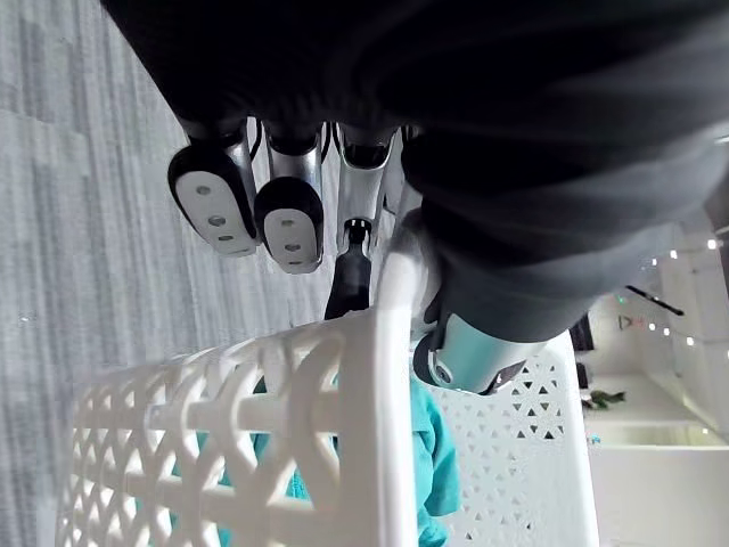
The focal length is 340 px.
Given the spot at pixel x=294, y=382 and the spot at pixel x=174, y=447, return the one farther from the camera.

The spot at pixel x=174, y=447

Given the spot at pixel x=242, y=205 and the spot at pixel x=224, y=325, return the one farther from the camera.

The spot at pixel x=224, y=325

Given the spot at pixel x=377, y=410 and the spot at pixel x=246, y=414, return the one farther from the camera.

The spot at pixel x=246, y=414

